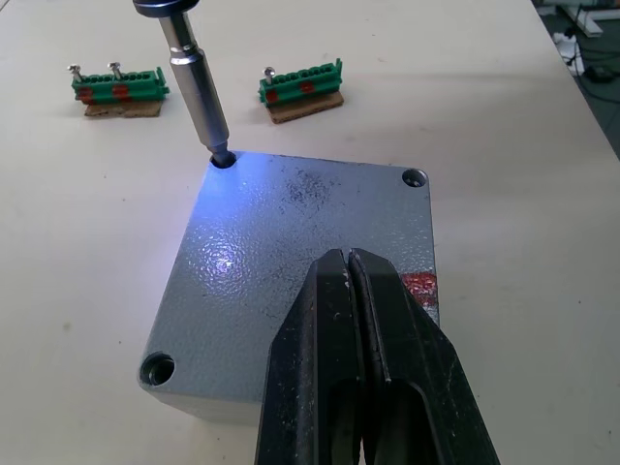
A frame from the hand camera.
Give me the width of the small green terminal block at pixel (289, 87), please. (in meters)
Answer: I'd say 0.014 m.
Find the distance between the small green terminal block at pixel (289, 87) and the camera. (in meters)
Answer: I'd say 0.205 m.
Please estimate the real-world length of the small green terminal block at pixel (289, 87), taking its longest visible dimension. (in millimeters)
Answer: I'd put the small green terminal block at pixel (289, 87) at 46 mm.
